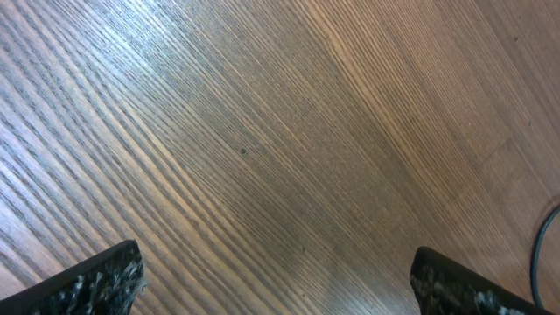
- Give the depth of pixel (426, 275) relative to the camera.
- 0.087 m
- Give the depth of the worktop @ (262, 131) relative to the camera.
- 0.180 m
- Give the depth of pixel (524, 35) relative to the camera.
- 0.249 m
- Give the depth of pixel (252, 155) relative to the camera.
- 0.179 m
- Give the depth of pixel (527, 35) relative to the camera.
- 0.250 m
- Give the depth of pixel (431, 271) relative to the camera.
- 0.085 m
